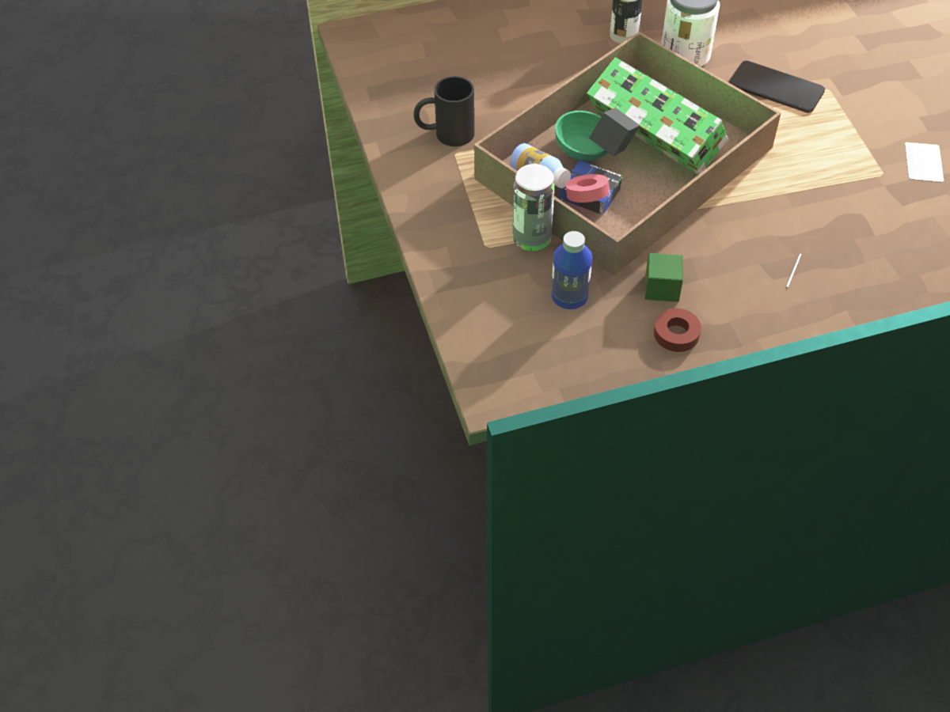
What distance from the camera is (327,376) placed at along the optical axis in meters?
2.62

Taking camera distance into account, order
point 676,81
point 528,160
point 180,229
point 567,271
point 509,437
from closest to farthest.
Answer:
point 509,437 → point 567,271 → point 528,160 → point 676,81 → point 180,229

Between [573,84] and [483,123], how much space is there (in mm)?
165

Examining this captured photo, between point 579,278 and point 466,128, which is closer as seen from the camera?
point 579,278

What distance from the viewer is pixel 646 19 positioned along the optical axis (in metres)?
2.21

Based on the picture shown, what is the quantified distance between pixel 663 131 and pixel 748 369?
0.58 meters

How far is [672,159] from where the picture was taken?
198.0 centimetres

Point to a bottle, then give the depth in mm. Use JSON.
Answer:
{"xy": [541, 157], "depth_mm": 1903}

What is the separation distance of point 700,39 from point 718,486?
81.8cm

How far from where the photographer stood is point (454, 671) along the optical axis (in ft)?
7.23

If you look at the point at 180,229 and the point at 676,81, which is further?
the point at 180,229

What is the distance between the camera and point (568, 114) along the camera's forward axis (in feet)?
6.44

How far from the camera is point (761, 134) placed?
6.344ft

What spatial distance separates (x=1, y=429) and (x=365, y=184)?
928 millimetres

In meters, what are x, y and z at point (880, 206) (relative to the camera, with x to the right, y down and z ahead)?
(0.645, -0.237, 1.913)

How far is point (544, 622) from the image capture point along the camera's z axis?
6.158ft

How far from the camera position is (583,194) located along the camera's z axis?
1.84 m

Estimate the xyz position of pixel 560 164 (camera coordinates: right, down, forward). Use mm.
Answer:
(136, -304, 1908)
